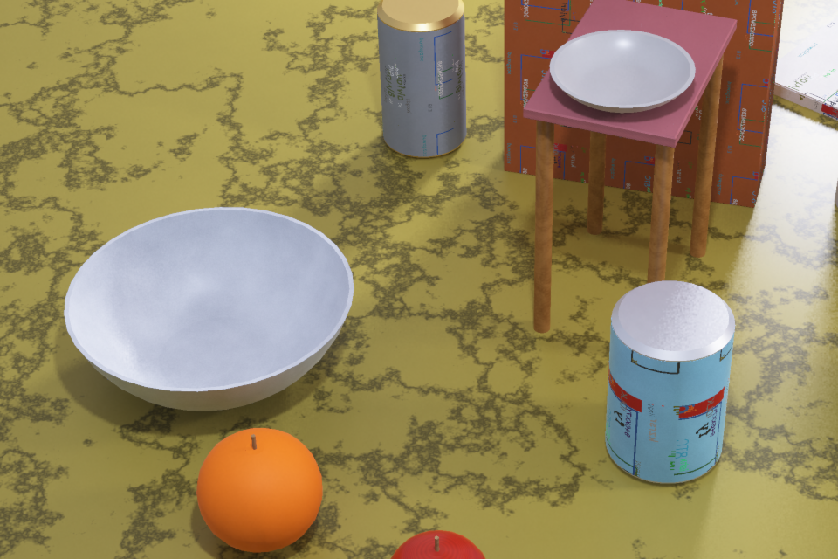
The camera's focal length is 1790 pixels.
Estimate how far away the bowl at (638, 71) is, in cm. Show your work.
Real size ~ 9.0 cm
Edge pixels: (550, 71), (695, 71)
Size in the image = 695 - 550 = 145 px
Distance from the camera = focal length * real size / size in the image = 1790 * 9.0 / 145 = 111.1 cm
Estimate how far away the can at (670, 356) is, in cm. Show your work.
Real size ~ 12.6 cm
Edge pixels: (662, 483), (675, 281)
Size in the image = sqrt((675 - 662)**2 + (483 - 281)**2) = 202 px
Distance from the camera = focal length * real size / size in the image = 1790 * 12.6 / 202 = 111.7 cm
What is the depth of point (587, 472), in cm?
112.9
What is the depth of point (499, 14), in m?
1.57
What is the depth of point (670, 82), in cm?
112.0
